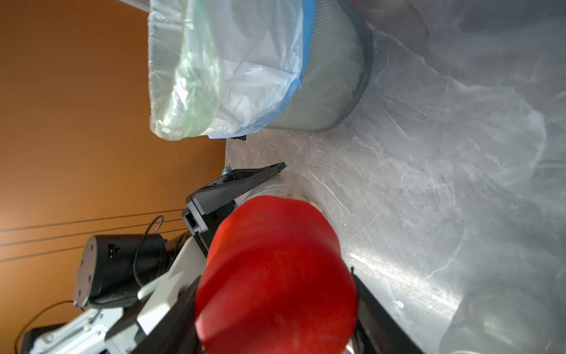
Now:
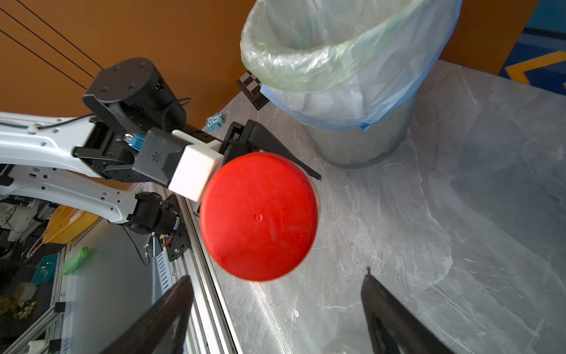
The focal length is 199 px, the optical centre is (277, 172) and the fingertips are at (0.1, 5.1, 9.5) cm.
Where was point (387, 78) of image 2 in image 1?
[263, 26]
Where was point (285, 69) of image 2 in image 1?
[175, 120]
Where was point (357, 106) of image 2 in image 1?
[270, 76]
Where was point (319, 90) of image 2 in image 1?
[220, 104]
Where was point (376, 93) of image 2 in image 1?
[272, 47]
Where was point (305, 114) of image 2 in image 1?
[246, 125]
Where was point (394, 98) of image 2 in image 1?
[299, 28]
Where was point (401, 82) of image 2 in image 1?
[289, 8]
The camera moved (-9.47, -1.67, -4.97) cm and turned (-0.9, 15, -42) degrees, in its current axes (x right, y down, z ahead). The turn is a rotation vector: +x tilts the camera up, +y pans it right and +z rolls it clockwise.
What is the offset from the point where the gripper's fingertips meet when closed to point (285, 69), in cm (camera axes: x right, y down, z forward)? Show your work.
Match in image 1: (175, 120)
Lens distortion: small
Without the rotation = (175, 120) rotated by (0.9, -15, 42) degrees = (180, 25)
Parallax in x = 180 - 285 = -105 px
Pixels from centre = 180 - 277 = -97 px
Depth = (focal length · move right - pixels from centre · move ahead) / parallax = (199 · (-9.47) - (-97) · (-4.97)) / (-105) = (-1884.53 - 482.09) / (-105) = -2366.62 / (-105) = 22.5 cm
Right of the camera ≈ 1.0 cm
Down from the camera ≈ -10.9 cm
From the fingertips = (right, down, depth) - fingertips = (1.0, -10.9, 22.5) - (0.1, 5.1, 9.5) = (0.9, -16.0, 13.0) cm
Between the fingers? no
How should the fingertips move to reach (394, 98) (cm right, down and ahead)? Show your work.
Match in image 1: (299, 28)
Lens distortion: small, but non-square pixels can throw off triangulation
Depth by eye ≈ 26.1 cm
Right of the camera ≈ 15.5 cm
Down from the camera ≈ -9.1 cm
From the fingertips = (right, down, depth) - fingertips = (15.5, -9.1, 26.1) - (0.1, 5.1, 9.5) = (15.4, -14.2, 16.6) cm
Between the fingers? no
